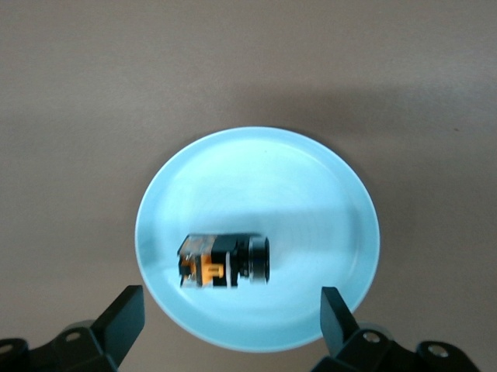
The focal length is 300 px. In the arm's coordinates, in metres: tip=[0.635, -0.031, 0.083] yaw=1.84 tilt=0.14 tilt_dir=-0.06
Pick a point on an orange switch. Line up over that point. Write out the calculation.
Orange switch: pixel (224, 263)
Where the gripper would land: (239, 261)
Error right in the picture: about -0.011 m
Error up in the picture: about 0.000 m
Picture right, in the arm's axes = (cos(yaw), sin(yaw)) = (cos(1.84), sin(1.84)) = (-0.266, 0.964)
Picture up, in the arm's axes = (-sin(yaw), cos(yaw)) = (-0.964, -0.266)
Move = error right * picture right + error up * picture up = -0.011 * (-0.266, 0.964) + 0.000 * (-0.964, -0.266) = (0.003, -0.011) m
Goal = tip + move = (0.635, -0.031) + (0.003, -0.011) = (0.638, -0.042) m
Length of the move = sqrt(0.003^2 + (-0.011)^2) = 0.011 m
Lined up to begin with (within 0.02 m)? 0.011 < 0.02, so yes
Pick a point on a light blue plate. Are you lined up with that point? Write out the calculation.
Light blue plate: pixel (256, 151)
Where the gripper would land: (239, 261)
Error right in the picture: about 0.013 m
Error up in the picture: about 0.075 m
Picture right, in the arm's axes = (cos(yaw), sin(yaw)) = (cos(1.84), sin(1.84)) = (-0.266, 0.964)
Picture up, in the arm's axes = (-sin(yaw), cos(yaw)) = (-0.964, -0.266)
Move = error right * picture right + error up * picture up = 0.013 * (-0.266, 0.964) + 0.075 * (-0.964, -0.266) = (-0.076, -0.007) m
Goal = tip + move = (0.635, -0.031) + (-0.076, -0.007) = (0.559, -0.038) m
Length of the move = sqrt((-0.076)^2 + (-0.007)^2) = 0.076 m
Lined up (within 0.02 m)? 0.076 >= 0.02, so no
